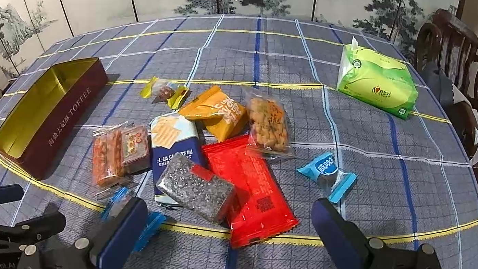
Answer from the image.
If you swept your eyes down from the top edge of the picture, which of the small yellow packet located at (224, 116) or the small blue snack packet located at (336, 181) would you come to first?
[a] the small blue snack packet
[b] the small yellow packet
b
With pixel x increasing to the right, is the green tissue pack located at (372, 77)'s x-coordinate minus the image centre's x negative or positive?
[a] negative
[b] positive
b
Of the two ends of the x-interval covering the green tissue pack located at (372, 77) and the red packet located at (260, 214), which, left or right, is set by the red packet located at (260, 214)?
[a] left
[b] right
a
In a top-to-bottom list of what's in the photo, would the small yellow packet located at (224, 116) be placed ahead of the red packet located at (260, 214)?
[a] no
[b] yes
b
If a pointer landed on the small blue snack packet located at (336, 181) when it was meant for the small yellow packet located at (224, 116), which direction would correct it, right or left?
[a] right
[b] left
b
With y measured upward from the image's bottom edge, is the y of the green tissue pack located at (372, 77) greater than the y of the small blue snack packet located at (336, 181)?
[a] yes
[b] no
a
